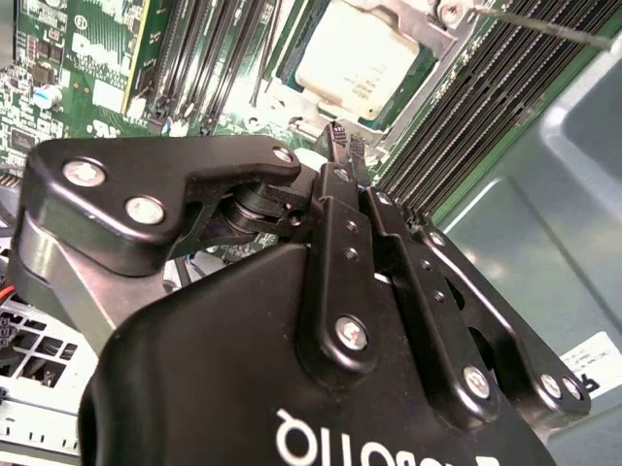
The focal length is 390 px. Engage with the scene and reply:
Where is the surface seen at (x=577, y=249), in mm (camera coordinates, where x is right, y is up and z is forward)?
(99, -6, 141)

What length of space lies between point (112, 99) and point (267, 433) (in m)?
0.179

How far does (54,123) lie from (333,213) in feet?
0.546

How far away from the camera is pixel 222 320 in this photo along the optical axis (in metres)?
0.067

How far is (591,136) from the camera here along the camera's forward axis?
157 millimetres

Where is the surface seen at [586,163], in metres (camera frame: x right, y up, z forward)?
(0.112, 0.027, 0.153)

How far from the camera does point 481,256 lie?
18.6 cm

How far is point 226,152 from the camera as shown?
0.105 m

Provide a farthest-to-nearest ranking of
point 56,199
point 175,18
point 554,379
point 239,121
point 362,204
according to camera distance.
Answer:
1. point 239,121
2. point 175,18
3. point 362,204
4. point 554,379
5. point 56,199

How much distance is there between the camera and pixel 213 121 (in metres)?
0.183

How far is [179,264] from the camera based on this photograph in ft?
0.710

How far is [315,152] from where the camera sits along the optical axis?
15.5 cm

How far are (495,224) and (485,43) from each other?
0.082 metres

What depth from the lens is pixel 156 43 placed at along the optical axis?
153 millimetres

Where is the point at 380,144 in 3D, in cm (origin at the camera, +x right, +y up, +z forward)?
(3.6, 4.3, 19.1)

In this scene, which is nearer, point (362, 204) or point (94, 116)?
point (362, 204)

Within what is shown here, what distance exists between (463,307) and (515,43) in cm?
12.0

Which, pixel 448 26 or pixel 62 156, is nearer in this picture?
pixel 62 156

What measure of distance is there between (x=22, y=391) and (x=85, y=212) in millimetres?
197

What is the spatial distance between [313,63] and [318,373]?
135mm

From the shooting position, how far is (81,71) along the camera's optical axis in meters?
0.173

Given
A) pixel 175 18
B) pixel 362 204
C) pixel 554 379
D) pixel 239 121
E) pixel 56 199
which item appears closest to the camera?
pixel 56 199

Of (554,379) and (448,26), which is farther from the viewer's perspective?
(448,26)
